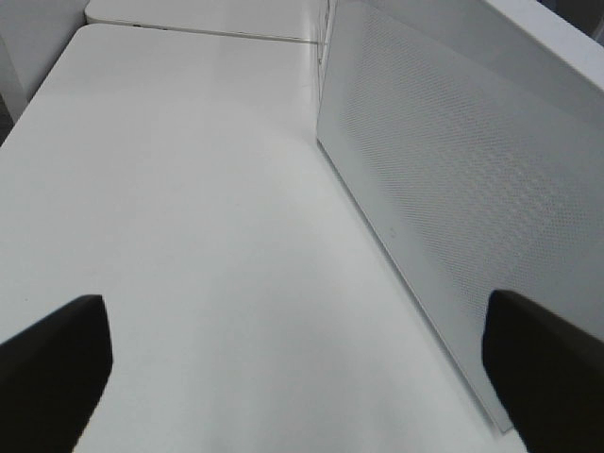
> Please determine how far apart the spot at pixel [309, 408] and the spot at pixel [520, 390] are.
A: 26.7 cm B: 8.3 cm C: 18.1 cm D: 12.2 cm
A
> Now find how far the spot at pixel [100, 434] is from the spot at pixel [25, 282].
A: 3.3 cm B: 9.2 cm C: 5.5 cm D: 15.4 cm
D
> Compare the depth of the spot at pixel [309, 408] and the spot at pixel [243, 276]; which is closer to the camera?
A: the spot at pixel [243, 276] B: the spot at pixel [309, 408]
B
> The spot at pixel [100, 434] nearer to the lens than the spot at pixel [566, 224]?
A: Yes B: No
B
